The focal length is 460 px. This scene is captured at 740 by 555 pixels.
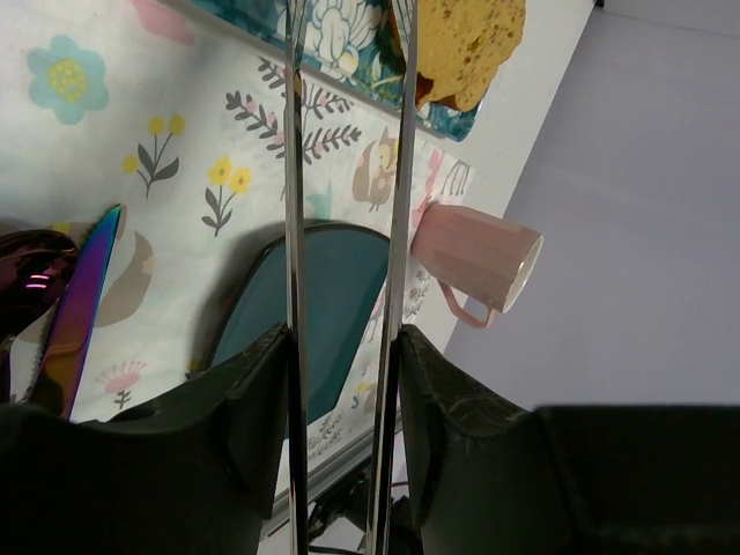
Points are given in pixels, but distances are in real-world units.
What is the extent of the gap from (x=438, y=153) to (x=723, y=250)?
0.528 m

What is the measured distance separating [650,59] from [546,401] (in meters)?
0.574

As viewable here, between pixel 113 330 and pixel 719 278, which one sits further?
pixel 719 278

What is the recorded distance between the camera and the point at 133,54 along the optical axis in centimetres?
16.2

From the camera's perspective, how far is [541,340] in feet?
2.597

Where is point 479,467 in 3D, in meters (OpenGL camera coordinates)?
(0.013, -0.021, -0.050)

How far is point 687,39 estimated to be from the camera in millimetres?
663

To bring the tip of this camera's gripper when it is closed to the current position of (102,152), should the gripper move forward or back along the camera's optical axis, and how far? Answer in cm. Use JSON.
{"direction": "forward", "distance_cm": 1.9}

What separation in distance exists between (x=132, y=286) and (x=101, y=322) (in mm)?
20

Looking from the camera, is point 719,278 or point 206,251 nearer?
point 206,251

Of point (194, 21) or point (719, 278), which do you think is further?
point (719, 278)

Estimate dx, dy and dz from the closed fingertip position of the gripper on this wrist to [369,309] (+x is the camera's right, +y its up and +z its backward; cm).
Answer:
(1.2, -0.7, -24.4)

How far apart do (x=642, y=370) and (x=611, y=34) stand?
537mm

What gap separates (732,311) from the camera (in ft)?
2.164

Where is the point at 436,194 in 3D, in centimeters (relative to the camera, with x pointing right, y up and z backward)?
(7.6, 8.8, -46.0)

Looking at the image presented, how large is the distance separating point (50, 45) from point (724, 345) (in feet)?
2.767

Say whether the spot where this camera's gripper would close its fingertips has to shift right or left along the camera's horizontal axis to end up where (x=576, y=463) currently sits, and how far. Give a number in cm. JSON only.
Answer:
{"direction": "right", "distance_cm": 2.0}

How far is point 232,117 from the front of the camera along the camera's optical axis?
211 millimetres

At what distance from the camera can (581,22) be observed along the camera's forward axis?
627 millimetres

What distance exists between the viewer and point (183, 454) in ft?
0.188

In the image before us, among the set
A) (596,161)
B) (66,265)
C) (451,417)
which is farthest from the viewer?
(596,161)

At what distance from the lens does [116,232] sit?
0.611ft

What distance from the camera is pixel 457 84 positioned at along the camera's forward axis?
1.018 feet

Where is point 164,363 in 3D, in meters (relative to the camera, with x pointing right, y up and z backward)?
(-0.106, -0.044, -0.244)

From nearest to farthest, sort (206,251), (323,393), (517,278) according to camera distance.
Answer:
(206,251), (323,393), (517,278)

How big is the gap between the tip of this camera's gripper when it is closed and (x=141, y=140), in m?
0.114

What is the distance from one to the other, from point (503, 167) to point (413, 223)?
0.846ft
